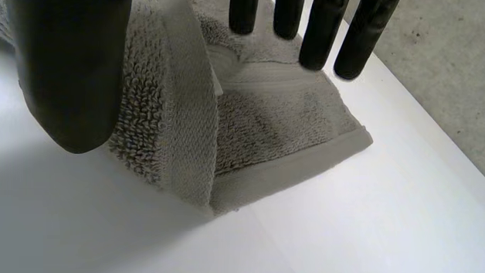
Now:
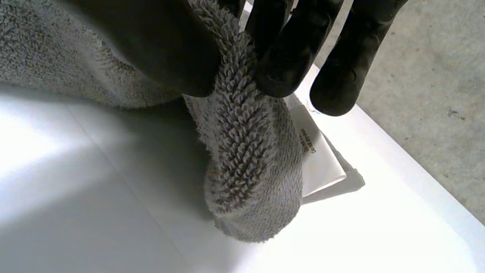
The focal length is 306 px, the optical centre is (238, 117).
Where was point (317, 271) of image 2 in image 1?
[376, 255]
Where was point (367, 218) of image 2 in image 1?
[420, 209]
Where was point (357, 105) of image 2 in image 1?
[408, 92]
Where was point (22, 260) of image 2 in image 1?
[140, 215]
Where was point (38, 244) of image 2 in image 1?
[150, 203]
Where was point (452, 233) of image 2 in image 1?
out of view
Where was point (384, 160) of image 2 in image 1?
[435, 152]
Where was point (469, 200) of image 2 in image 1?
out of view
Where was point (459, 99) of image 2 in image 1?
out of view
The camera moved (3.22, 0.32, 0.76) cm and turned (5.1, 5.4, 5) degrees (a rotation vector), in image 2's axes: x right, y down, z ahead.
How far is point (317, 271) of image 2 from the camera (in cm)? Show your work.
Match in image 1: (376, 255)
Lens distortion: small
Without the rotation = (376, 255) rotated by (-5.1, -5.4, -5) degrees = (360, 271)
Parallax in x = 360 - 317 = 43 px
Pixels from centre = 360 - 238 = 122 px
Depth = (focal length * move right - pixels from centre * move ahead) / parallax = (306 * 3.22 - 122 * 0.76) / 43 = (985.32 - 92.72) / 43 = 892.6 / 43 = 20.8 cm
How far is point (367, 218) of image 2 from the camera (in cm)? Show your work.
Match in image 1: (420, 209)
Lens distortion: small
Without the rotation = (420, 209) rotated by (-5.1, -5.4, -5) degrees = (396, 219)
Parallax in x = 396 - 367 = 29 px
Pixels from centre = 396 - 238 = 158 px
Depth = (focal length * move right - pixels from centre * move ahead) / parallax = (306 * 3.22 - 158 * 0.76) / 29 = (985.32 - 120.08) / 29 = 865.24 / 29 = 29.8 cm
